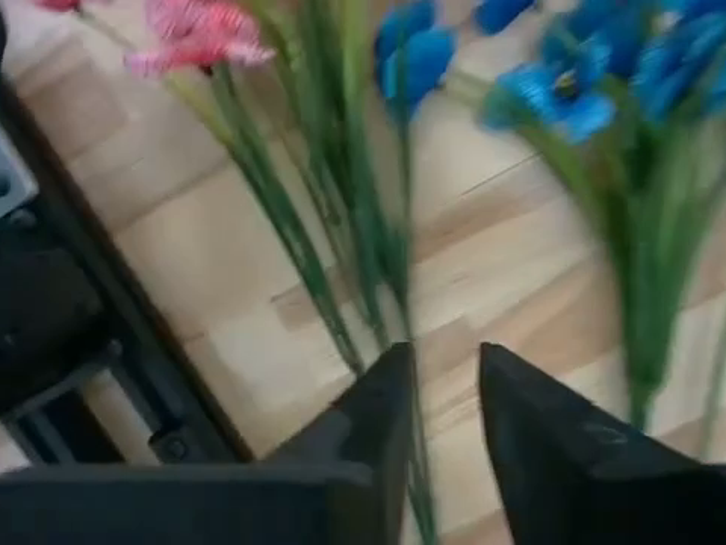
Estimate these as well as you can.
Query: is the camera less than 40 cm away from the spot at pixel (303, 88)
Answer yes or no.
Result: Yes.
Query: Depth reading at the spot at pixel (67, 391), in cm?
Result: ~21.4 cm.
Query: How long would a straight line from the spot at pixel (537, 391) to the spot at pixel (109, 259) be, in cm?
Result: ~17.6 cm.
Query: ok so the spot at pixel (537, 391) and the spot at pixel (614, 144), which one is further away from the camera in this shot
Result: The spot at pixel (614, 144).
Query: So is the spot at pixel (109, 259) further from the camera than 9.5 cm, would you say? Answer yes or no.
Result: Yes.
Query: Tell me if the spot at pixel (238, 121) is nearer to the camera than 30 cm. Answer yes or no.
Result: Yes.
